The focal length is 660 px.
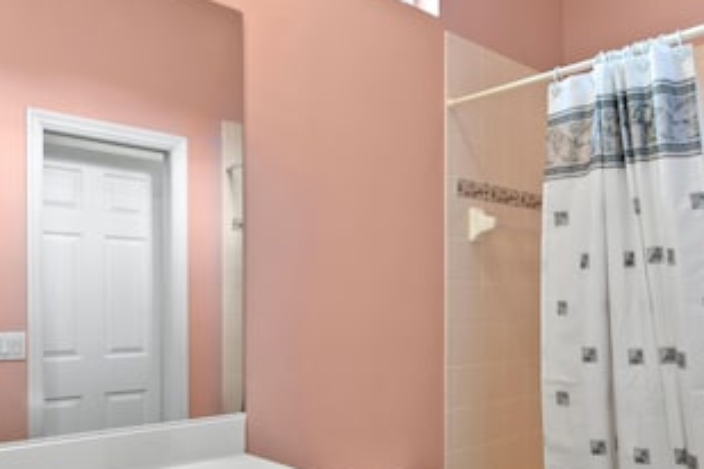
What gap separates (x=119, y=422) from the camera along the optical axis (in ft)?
4.59

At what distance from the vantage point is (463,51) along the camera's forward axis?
2321 mm

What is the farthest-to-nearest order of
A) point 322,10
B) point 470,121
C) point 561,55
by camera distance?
point 561,55
point 470,121
point 322,10

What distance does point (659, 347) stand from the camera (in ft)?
5.61

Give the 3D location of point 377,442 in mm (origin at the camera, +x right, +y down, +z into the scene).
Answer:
(73, 620, 1879)

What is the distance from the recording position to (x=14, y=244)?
1.31m

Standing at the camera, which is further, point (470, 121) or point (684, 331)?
point (470, 121)

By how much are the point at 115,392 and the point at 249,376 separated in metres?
0.34

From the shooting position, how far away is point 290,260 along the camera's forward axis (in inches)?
68.6

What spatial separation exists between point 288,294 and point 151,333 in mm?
382

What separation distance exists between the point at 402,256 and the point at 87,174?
0.95 metres

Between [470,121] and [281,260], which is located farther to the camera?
[470,121]

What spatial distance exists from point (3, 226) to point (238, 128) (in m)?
0.60

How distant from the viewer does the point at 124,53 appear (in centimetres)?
153

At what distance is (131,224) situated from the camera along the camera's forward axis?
4.88ft

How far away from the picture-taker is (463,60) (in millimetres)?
2316

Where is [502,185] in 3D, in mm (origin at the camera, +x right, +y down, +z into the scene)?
(531, -159, 2389)

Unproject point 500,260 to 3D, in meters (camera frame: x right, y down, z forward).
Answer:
(0.52, 0.10, 2.34)

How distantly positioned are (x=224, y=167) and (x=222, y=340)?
1.38 ft

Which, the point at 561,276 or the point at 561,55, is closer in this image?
the point at 561,276

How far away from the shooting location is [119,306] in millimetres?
1444

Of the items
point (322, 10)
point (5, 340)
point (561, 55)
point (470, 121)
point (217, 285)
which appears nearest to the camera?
point (5, 340)

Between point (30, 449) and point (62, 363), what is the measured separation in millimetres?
183
